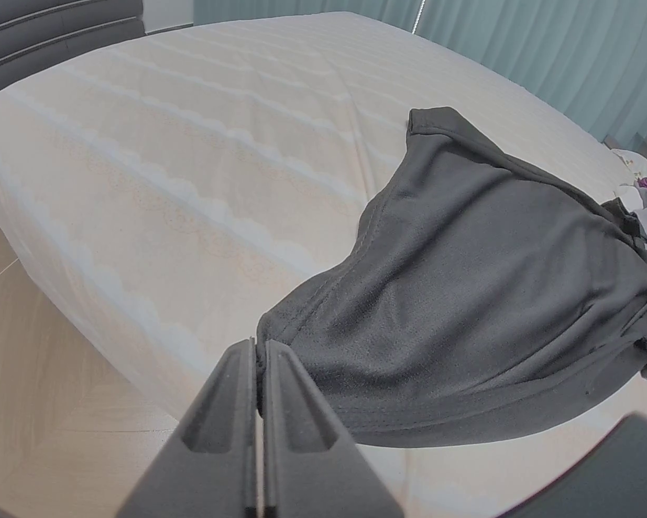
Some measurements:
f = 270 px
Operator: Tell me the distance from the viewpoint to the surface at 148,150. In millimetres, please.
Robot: I'd say 168 millimetres.
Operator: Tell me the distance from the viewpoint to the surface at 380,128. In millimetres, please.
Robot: I'd say 277 millimetres.
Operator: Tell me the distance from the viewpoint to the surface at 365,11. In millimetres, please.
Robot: I'd say 1170 millimetres.
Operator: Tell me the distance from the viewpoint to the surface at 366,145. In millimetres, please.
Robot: I'd say 246 millimetres.
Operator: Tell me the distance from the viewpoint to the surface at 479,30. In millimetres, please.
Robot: I'd say 1057 millimetres.
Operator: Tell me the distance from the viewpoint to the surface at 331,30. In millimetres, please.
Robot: I'd say 598 millimetres.
